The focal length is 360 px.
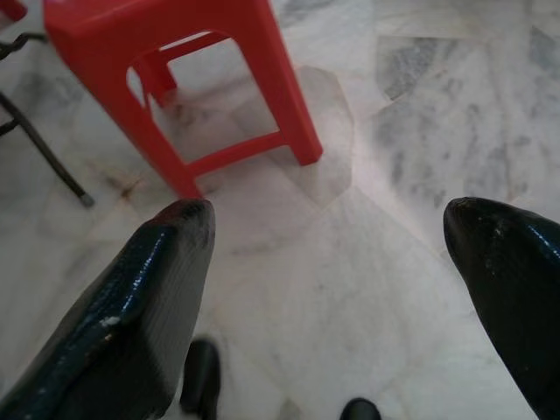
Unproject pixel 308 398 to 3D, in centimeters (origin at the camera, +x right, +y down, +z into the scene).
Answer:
(5.4, 34.5, 63.9)

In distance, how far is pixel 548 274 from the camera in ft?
0.206

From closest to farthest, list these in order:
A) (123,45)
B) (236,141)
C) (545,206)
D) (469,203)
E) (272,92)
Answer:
(469,203), (123,45), (272,92), (545,206), (236,141)

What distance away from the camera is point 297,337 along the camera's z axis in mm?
677

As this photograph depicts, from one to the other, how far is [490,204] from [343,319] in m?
0.632

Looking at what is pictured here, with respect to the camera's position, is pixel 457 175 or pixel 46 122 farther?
pixel 46 122

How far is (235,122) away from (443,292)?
584 mm

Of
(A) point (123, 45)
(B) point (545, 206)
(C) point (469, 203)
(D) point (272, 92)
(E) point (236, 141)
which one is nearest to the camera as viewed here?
(C) point (469, 203)

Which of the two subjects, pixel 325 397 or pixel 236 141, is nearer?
pixel 325 397

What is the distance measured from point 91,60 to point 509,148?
77.2 cm

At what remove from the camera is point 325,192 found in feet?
2.525

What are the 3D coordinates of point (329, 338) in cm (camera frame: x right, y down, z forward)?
(9.5, 24.7, 66.6)

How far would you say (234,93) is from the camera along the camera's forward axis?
88.9cm

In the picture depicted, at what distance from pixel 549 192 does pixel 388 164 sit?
30.6cm

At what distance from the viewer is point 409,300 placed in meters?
0.665

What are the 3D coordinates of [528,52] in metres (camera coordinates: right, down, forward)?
(0.570, -0.352, 0.812)

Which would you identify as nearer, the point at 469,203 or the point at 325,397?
the point at 469,203

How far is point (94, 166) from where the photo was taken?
0.906m

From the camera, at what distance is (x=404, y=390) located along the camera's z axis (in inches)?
24.32

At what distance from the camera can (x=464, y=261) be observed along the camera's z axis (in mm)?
92

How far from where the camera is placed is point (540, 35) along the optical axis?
821mm

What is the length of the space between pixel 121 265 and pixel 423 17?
3.347 ft

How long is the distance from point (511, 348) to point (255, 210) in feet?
2.363
